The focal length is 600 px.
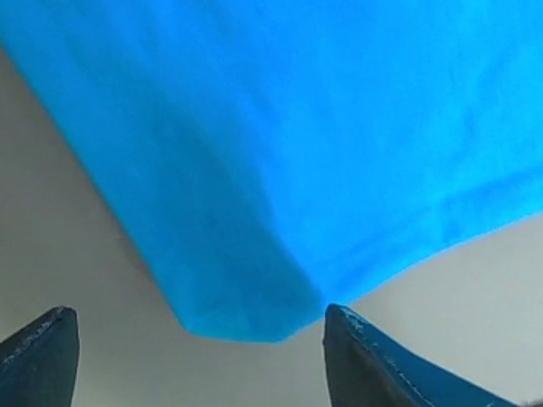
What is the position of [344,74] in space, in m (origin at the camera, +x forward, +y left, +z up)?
(0.143, -0.016, 0.029)

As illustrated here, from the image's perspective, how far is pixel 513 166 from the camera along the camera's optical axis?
157 mm

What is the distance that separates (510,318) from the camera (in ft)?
0.605

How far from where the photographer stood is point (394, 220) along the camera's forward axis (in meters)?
0.162

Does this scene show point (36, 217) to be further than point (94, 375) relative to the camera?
No

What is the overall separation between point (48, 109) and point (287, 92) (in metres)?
0.057

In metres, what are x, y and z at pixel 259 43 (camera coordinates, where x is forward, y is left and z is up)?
(0.138, 0.003, 0.036)

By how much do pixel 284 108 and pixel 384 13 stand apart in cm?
3.0

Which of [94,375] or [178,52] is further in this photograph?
[94,375]

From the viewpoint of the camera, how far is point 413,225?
0.162 meters

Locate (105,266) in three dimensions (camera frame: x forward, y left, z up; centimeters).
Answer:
(16.7, 4.8, -1.8)

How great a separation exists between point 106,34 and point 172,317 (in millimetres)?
85

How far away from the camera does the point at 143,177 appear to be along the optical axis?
5.98 inches

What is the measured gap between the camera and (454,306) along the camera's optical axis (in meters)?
0.181

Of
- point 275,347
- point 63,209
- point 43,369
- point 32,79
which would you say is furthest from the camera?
point 275,347

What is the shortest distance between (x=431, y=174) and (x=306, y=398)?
8.7cm

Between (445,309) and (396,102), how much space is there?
6.8cm

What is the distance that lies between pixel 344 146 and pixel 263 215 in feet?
0.089

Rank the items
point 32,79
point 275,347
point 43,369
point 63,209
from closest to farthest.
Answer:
point 43,369 → point 32,79 → point 63,209 → point 275,347

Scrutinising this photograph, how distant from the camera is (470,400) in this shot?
0.294 ft

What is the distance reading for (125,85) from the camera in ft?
0.458

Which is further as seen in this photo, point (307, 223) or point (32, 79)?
point (307, 223)

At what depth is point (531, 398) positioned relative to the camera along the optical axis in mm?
202
